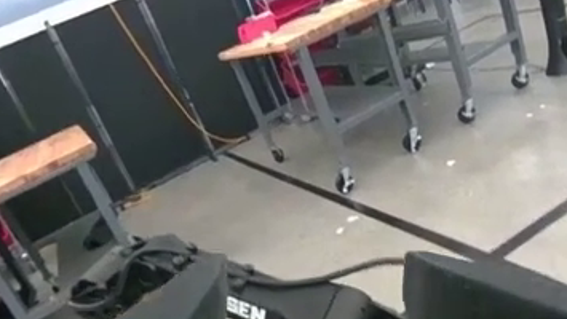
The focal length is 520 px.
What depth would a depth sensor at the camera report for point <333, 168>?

Approximately 3.66 m.

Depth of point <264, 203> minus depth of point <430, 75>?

Around -1.18 m, I think.

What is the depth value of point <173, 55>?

Roughly 4.82 m.

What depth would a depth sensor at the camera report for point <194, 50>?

It's roughly 4.89 m from the lens.

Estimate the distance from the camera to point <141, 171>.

4.86 m or so.

